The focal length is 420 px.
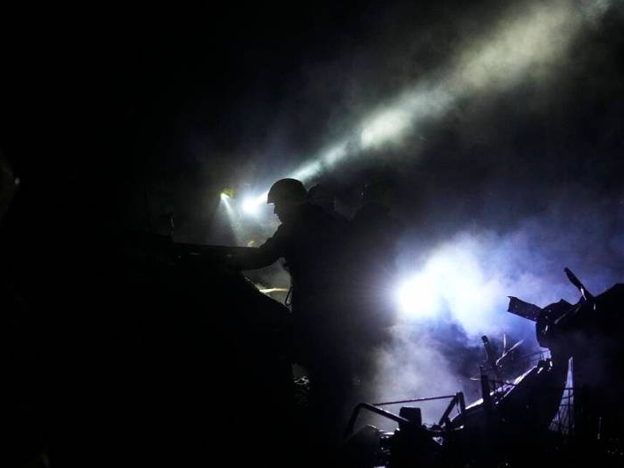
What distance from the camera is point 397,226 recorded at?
7.26 metres

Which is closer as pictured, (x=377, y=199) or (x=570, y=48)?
(x=377, y=199)

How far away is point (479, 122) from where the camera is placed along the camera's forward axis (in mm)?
13772

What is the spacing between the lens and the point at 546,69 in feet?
37.2

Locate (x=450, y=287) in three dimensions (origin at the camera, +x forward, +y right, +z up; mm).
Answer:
(12435, 4207, -1630)

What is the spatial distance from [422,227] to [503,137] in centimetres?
432

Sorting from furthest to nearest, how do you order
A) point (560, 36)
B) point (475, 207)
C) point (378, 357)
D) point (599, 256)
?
point (475, 207) → point (599, 256) → point (560, 36) → point (378, 357)

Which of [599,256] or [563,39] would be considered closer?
[563,39]

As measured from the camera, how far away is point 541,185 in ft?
47.5

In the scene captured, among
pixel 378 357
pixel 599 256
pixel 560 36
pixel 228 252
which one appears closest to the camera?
pixel 228 252

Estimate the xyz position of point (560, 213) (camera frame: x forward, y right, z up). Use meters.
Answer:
(14.10, 8.70, 0.71)

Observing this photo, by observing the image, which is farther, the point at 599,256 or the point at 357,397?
the point at 599,256

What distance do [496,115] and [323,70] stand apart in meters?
5.98

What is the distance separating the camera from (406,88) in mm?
12901

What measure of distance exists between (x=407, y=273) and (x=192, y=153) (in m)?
7.27

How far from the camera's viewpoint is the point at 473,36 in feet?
34.7

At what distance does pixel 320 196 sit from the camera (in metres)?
9.84

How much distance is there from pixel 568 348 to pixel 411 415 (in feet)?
5.55

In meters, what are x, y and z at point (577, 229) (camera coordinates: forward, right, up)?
(13.58, 8.96, 0.15)

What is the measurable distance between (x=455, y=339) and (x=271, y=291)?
4.42 metres

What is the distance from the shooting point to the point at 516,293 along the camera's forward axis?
37.8ft

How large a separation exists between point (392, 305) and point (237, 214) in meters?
9.26

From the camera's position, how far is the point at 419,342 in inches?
335
